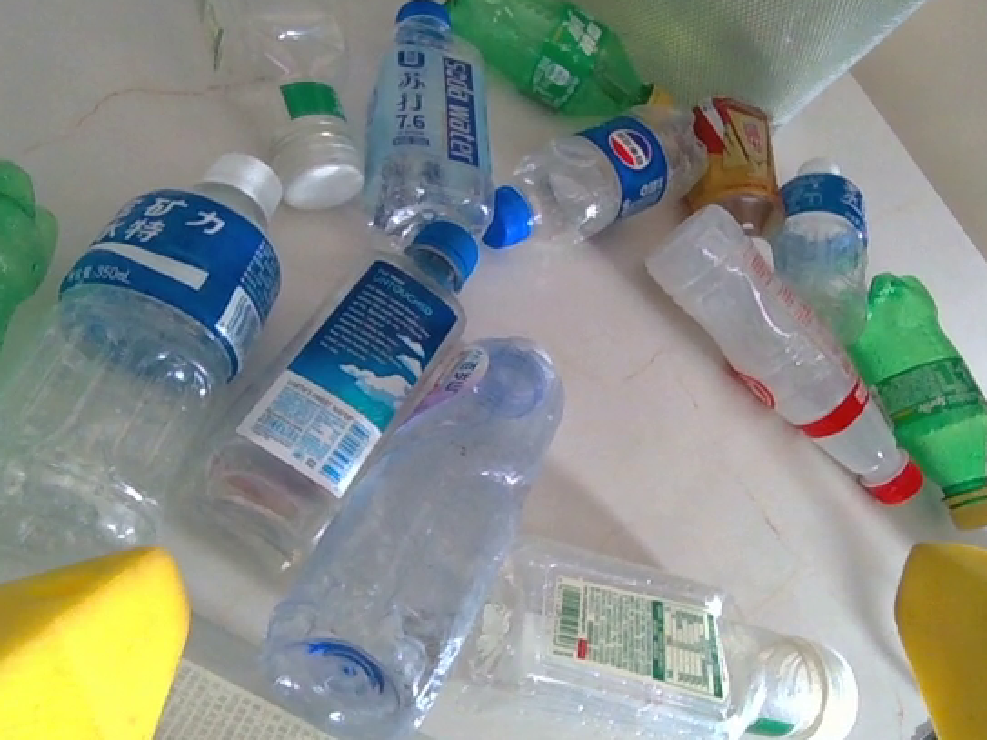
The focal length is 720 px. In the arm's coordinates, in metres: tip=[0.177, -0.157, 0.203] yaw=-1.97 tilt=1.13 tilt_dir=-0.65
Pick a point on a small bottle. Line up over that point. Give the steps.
Small bottle: at (371, 626)
Going straight down, the gripper lands at: (323, 699)
Error right in the image ≈ 0.005 m
Error up in the image ≈ 0.014 m
Image right, in the arm's axes = (cos(yaw), sin(yaw)) = (cos(-1.97), sin(-1.97)) = (-0.389, -0.921)
Image up, in the arm's axes = (-sin(yaw), cos(yaw)) = (0.921, -0.389)
Move = error right × image right + error up × image up = 0.005 × (-0.389, -0.921) + 0.014 × (0.921, -0.389) = (0.011, -0.010) m
Target = tip + move = (0.177, -0.157) + (0.011, -0.010) = (0.188, -0.167) m
Length of the move = √(0.011² + (-0.010)²) = 0.015 m
Lined up before moving (within 0.02 m)? 0.015 < 0.02, so yes
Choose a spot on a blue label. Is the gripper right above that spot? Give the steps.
Blue label: at (173, 246)
Going straight down, the gripper lands at: (323, 699)
Error right in the image ≈ -0.070 m
Error up in the image ≈ 0.131 m
Image right, in the arm's axes = (cos(yaw), sin(yaw)) = (cos(-1.97), sin(-1.97)) = (-0.389, -0.921)
Image up, in the arm's axes = (-sin(yaw), cos(yaw)) = (0.921, -0.389)
Move = error right × image right + error up × image up = -0.070 × (-0.389, -0.921) + 0.131 × (0.921, -0.389) = (0.148, 0.014) m
Target = tip + move = (0.177, -0.157) + (0.148, 0.014) = (0.325, -0.143) m
Length of the move = √(0.148² + 0.014²) = 0.149 m
Lined up (within 0.02 m)? 0.149 ≥ 0.02, so no
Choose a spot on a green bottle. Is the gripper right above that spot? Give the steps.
Green bottle: at (904, 355)
Going straight down, the gripper lands at: (323, 699)
Error right in the image ≈ 0.332 m
Error up in the image ≈ 0.209 m
Image right, in the arm's axes = (cos(yaw), sin(yaw)) = (cos(-1.97), sin(-1.97)) = (-0.389, -0.921)
Image up, in the arm's axes = (-sin(yaw), cos(yaw)) = (0.921, -0.389)
Move = error right × image right + error up × image up = 0.332 × (-0.389, -0.921) + 0.209 × (0.921, -0.389) = (0.063, -0.387) m
Target = tip + move = (0.177, -0.157) + (0.063, -0.387) = (0.240, -0.544) m
Length of the move = √(0.063² + (-0.387)²) = 0.392 m
Lined up (within 0.02 m)? 0.392 ≥ 0.02, so no
